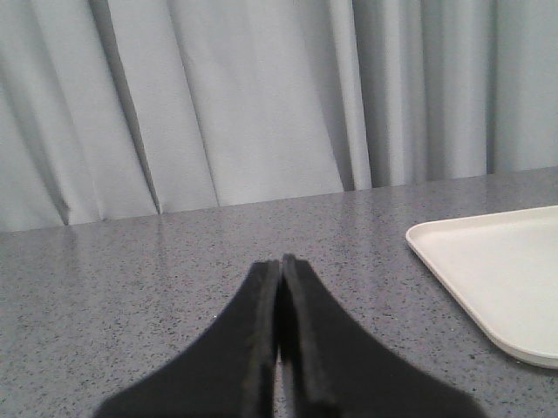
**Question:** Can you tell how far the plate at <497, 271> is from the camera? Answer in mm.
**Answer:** I'd estimate 352 mm.

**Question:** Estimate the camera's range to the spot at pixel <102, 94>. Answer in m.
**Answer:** 0.592 m or so.

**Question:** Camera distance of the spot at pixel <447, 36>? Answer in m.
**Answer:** Around 0.610 m.

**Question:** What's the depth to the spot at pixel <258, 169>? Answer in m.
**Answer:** About 0.638 m.

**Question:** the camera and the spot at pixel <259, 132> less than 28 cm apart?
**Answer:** no

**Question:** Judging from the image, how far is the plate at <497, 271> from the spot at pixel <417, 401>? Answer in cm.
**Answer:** About 33.6 cm apart.

